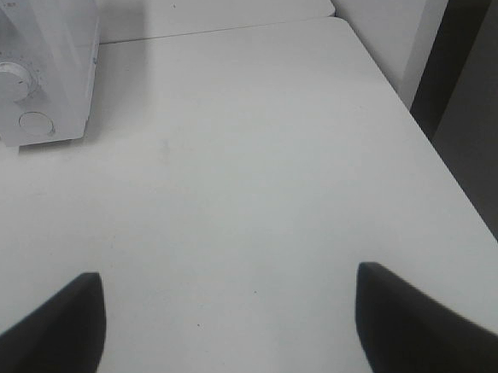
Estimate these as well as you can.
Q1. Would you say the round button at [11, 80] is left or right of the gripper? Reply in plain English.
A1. Horizontally, the round button at [11, 80] is offset from the gripper to the left.

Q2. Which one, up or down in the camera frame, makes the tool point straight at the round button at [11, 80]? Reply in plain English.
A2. Per the wrist feed, pointing the jaws at the round button at [11, 80] needs a move up.

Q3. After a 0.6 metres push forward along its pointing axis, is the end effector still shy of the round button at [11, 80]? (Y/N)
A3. N

